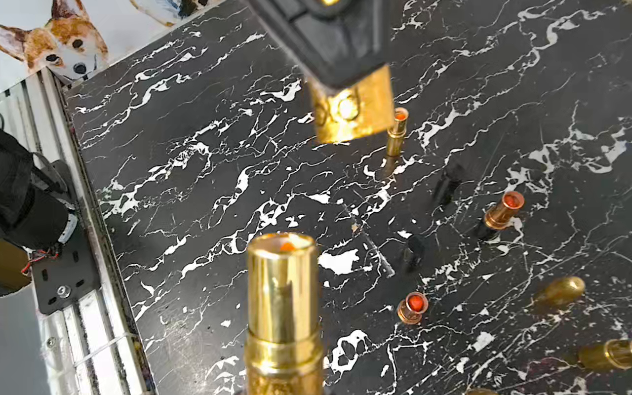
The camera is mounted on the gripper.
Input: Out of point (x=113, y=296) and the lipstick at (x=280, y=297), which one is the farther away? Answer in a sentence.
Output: Measured from the camera, the farther of point (x=113, y=296) and the lipstick at (x=280, y=297) is point (x=113, y=296).
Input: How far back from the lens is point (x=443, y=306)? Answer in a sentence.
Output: In camera coordinates, point (x=443, y=306) has a depth of 318 mm.
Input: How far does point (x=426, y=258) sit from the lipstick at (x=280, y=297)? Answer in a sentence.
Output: The real-world distance between the lipstick at (x=280, y=297) and point (x=426, y=258) is approximately 300 mm.
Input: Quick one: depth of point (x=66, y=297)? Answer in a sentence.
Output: Point (x=66, y=297) appears at a camera distance of 342 mm.
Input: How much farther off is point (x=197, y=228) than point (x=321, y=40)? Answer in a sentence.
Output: Measured from the camera, point (x=197, y=228) sits behind point (x=321, y=40) by 311 mm.
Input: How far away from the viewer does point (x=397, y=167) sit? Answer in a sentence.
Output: The photo places point (x=397, y=167) at a depth of 391 mm.
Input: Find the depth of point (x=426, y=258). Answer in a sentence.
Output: The z-distance from the camera to point (x=426, y=258) is 341 mm.
